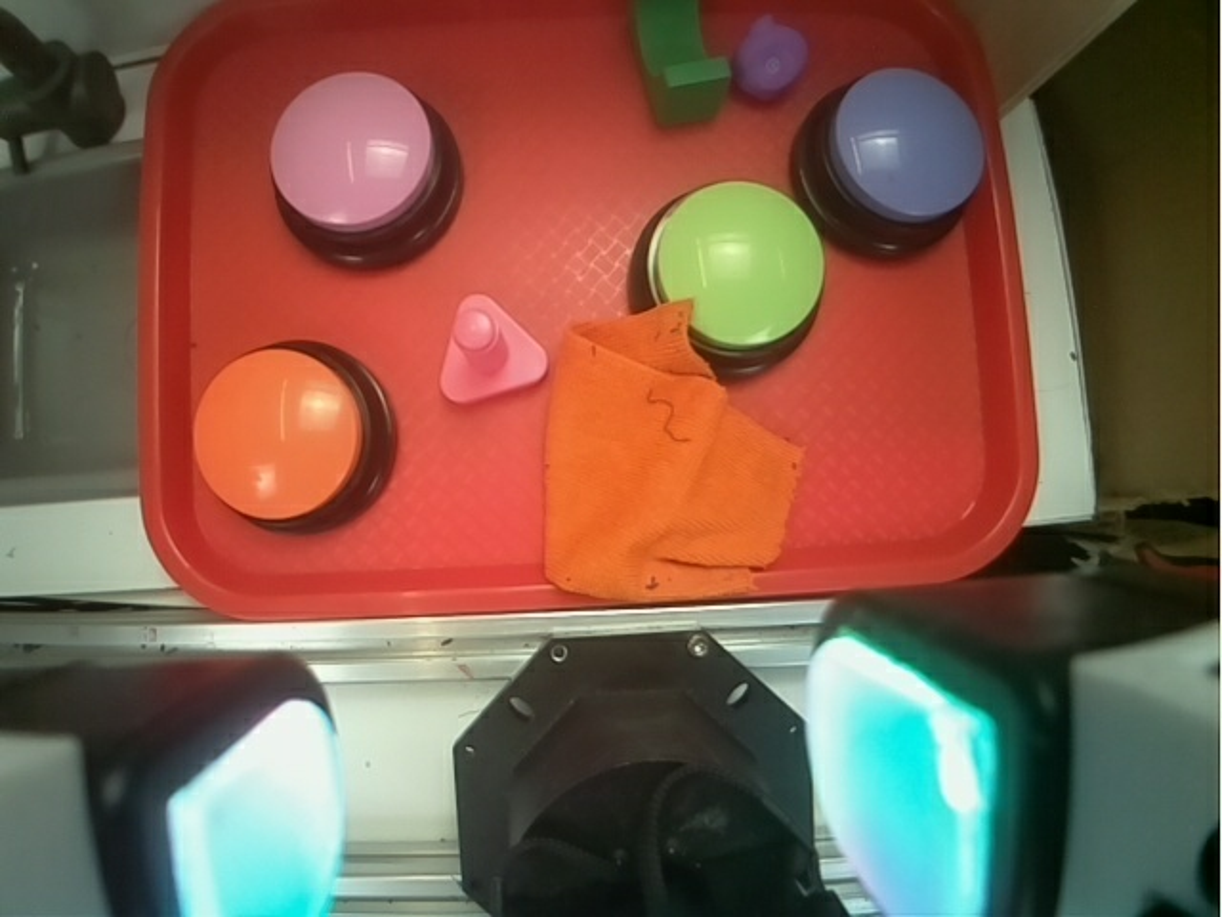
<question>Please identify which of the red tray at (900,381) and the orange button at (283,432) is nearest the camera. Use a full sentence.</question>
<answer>In the comparison between the red tray at (900,381) and the orange button at (283,432), the closer to the camera is the orange button.</answer>
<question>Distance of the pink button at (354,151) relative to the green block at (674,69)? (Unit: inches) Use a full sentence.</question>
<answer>The estimated distance from the pink button at (354,151) to the green block at (674,69) is 5.9 inches.</answer>
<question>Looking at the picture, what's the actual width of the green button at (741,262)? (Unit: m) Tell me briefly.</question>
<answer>The green button at (741,262) is approximately 0.081 metres in width.</answer>
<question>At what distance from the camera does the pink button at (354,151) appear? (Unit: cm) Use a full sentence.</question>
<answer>From the lens, the pink button at (354,151) is about 26.3 centimetres away.</answer>
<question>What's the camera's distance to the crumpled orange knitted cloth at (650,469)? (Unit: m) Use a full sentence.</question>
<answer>The crumpled orange knitted cloth at (650,469) lies at roughly 0.266 metres from the camera.</answer>
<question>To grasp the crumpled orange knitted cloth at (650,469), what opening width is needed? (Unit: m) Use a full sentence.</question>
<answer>Side to side, the width of the crumpled orange knitted cloth at (650,469) is about 0.117 metres.</answer>
